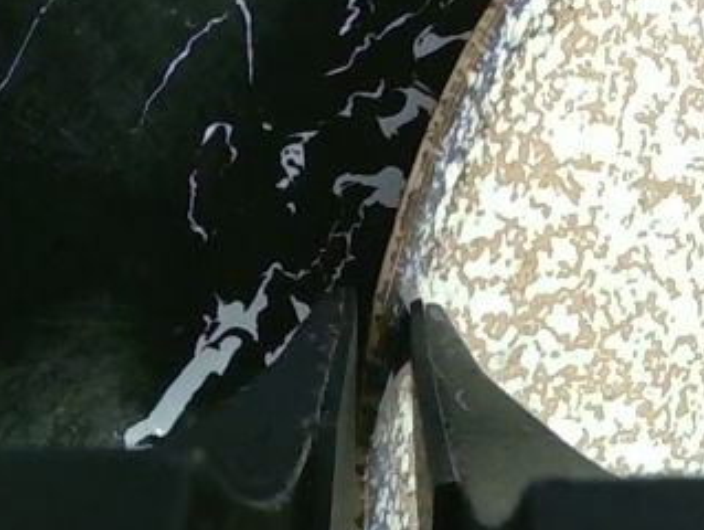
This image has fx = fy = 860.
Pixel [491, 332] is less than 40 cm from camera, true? yes
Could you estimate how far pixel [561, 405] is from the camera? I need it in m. approx. 0.178 m
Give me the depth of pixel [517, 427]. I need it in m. approx. 0.088 m
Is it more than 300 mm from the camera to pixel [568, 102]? no
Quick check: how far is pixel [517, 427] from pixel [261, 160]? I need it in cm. approx. 10.0 cm
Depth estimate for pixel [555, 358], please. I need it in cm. approx. 17.5 cm
